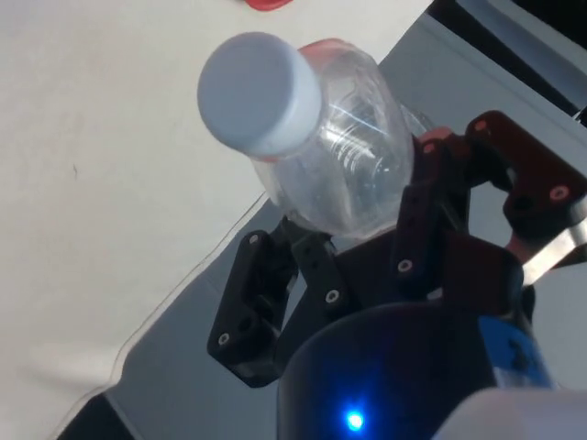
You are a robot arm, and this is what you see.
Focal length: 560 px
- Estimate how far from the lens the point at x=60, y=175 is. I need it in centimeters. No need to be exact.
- Approximately 42 centimeters.
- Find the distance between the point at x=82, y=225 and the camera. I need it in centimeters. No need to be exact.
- Approximately 47 centimeters.
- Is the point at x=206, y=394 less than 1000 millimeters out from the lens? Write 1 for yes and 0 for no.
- 0
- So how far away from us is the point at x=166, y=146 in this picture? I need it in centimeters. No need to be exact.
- Approximately 48 centimeters.
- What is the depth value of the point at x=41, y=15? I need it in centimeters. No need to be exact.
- Approximately 32 centimeters.
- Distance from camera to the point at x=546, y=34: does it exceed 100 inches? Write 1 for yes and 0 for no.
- 0
